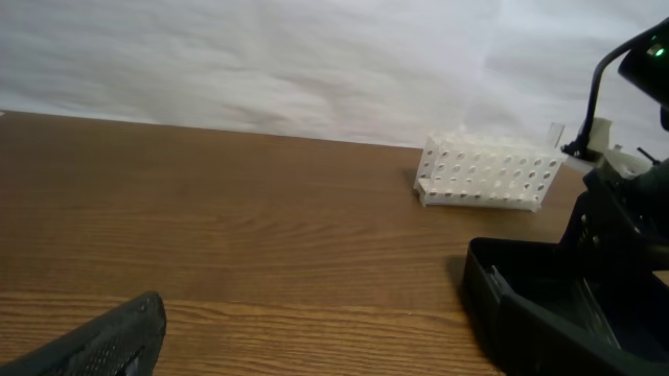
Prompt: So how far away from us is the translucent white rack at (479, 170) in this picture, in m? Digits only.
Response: 0.456

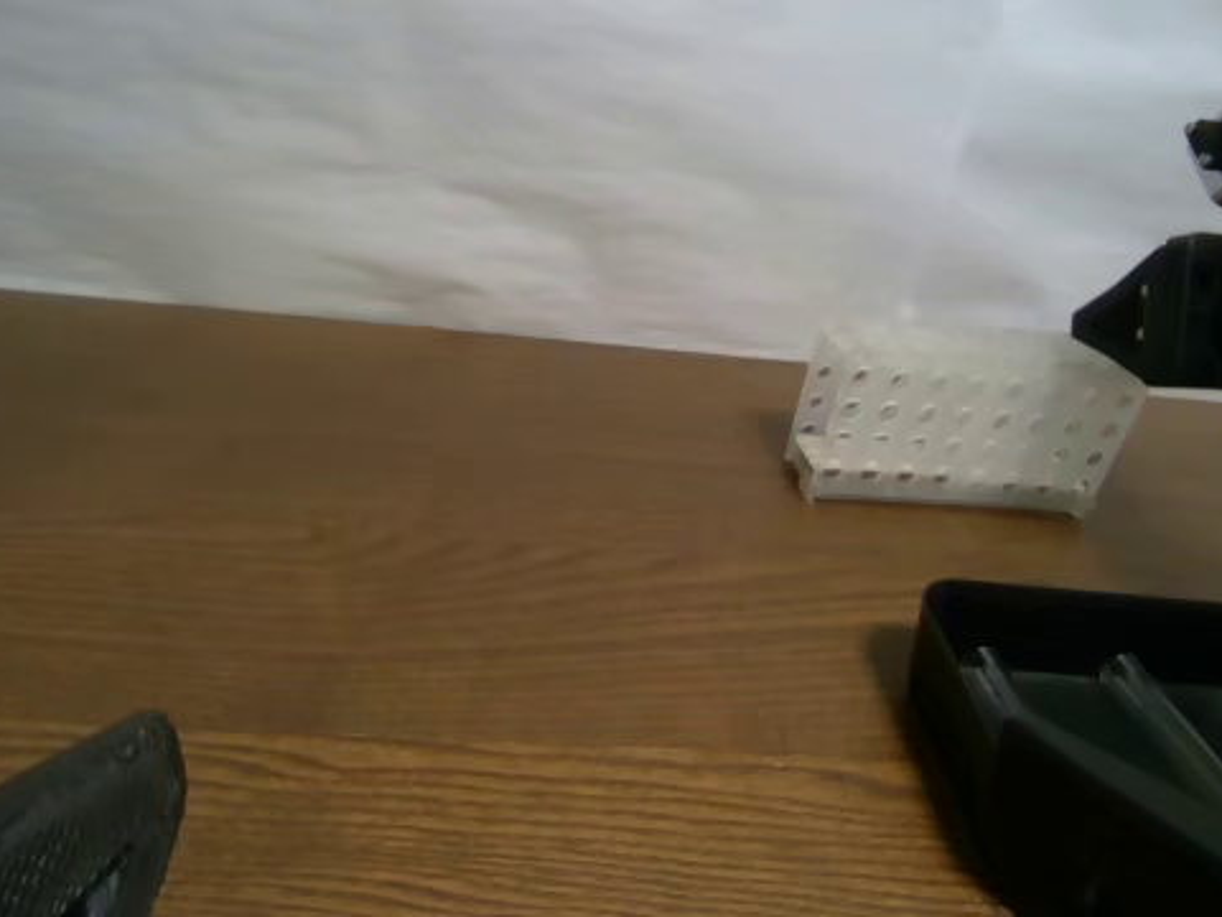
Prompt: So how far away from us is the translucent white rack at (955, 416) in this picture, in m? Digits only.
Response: 0.456

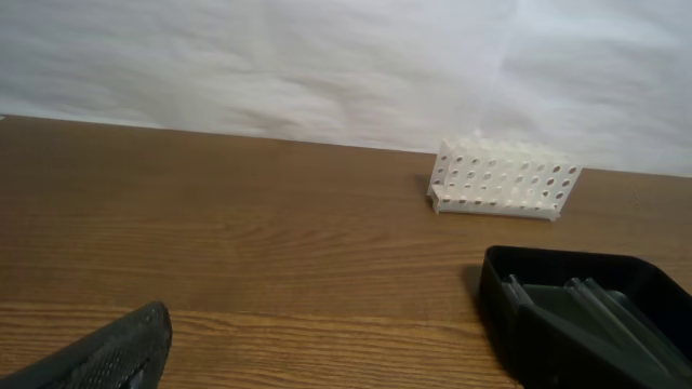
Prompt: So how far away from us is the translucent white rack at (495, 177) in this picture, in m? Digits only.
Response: 0.457

